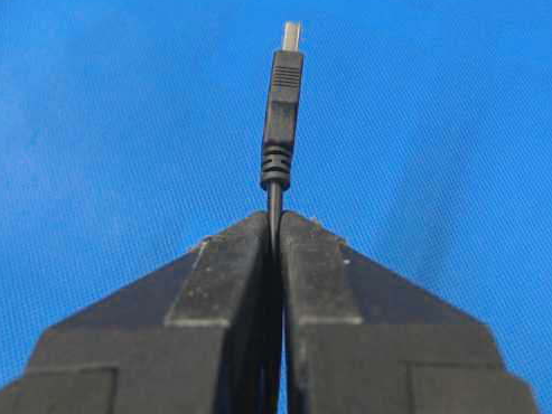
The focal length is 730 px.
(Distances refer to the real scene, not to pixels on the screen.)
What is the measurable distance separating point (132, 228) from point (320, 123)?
0.246 ft

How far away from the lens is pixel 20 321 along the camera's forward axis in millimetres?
220

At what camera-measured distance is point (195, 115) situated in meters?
0.258

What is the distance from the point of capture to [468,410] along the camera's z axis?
6.9 cm

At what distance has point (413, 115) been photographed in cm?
25.9

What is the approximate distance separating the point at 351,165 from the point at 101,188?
3.32 inches

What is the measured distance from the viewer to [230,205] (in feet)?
0.790

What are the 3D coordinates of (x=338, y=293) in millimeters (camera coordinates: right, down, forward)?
(8, 12, 99)

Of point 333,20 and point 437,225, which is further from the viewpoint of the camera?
point 333,20

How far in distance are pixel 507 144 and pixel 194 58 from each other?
0.386 feet

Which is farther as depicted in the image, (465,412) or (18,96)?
(18,96)

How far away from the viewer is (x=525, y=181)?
245 mm

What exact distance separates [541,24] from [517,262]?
0.348 ft

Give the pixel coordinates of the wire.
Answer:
(281, 111)

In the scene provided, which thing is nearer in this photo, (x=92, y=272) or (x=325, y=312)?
(x=325, y=312)

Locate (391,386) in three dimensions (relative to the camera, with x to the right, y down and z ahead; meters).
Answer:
(0.011, 0.018, 0.072)

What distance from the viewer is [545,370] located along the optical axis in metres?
0.213

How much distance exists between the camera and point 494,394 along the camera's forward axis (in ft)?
0.231
